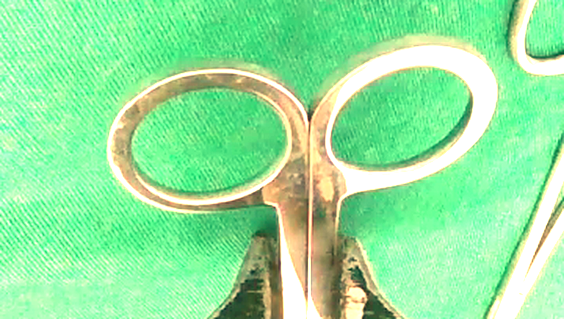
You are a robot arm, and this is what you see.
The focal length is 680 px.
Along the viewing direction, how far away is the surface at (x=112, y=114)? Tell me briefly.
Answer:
4.7 inches.
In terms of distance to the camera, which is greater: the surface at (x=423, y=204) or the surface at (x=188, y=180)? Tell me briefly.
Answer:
Looks like the surface at (x=423, y=204).
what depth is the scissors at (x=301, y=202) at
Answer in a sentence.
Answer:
The depth is 5.0 inches.
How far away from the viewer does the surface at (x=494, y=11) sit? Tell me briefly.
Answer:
Somewhere near 5.0 inches.
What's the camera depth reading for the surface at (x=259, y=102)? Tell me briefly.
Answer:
Somewhere near 4.9 inches.
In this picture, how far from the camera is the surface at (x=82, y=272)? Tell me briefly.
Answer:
5.4 inches, roughly.
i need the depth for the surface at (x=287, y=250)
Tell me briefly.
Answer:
Roughly 5.1 inches from the viewpoint.
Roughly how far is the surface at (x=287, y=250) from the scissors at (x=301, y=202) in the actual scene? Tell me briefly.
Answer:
Roughly 0.4 inches.
